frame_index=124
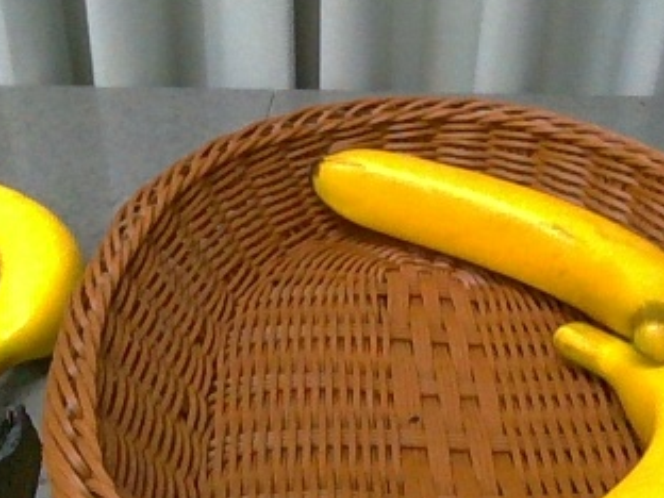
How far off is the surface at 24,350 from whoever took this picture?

About 33.5 cm.

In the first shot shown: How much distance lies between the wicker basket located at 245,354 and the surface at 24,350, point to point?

They're about 8.9 cm apart.

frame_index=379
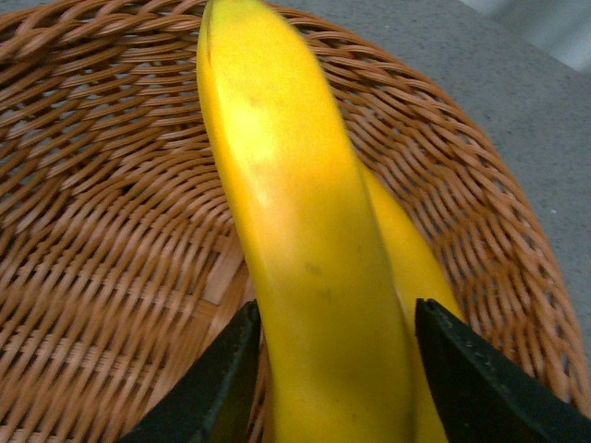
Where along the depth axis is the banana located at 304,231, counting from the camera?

8.3 cm or so.

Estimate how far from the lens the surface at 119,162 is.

Its depth is about 16.9 cm.

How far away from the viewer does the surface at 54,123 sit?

14.4 cm or so.

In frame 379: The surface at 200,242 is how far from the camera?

17.4 cm or so.

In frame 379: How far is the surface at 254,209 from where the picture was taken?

I'd estimate 8.5 cm.

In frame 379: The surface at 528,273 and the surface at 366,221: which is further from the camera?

The surface at 528,273 is further.

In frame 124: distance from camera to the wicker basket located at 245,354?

Close to 34.8 cm.

